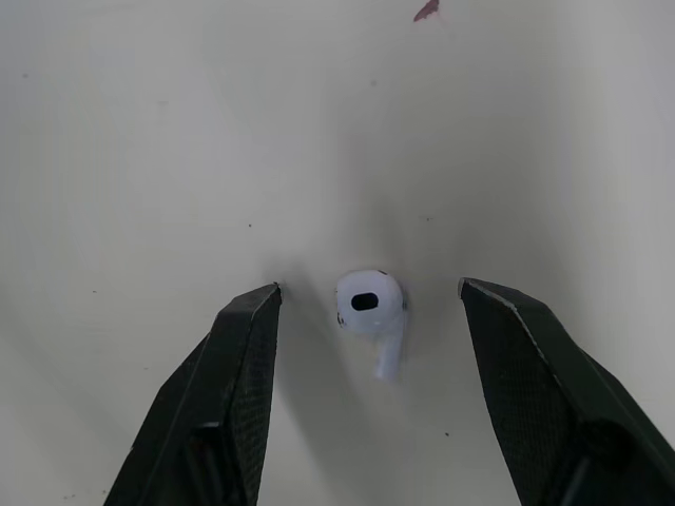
the spot at 320,308 depth estimate (centimetres): 10.4
the spot at 320,308 / the spot at 278,121 distance (centimetres): 4.6
measured distance the spot at 420,359 to the spot at 235,363 (centimetres): 5.5
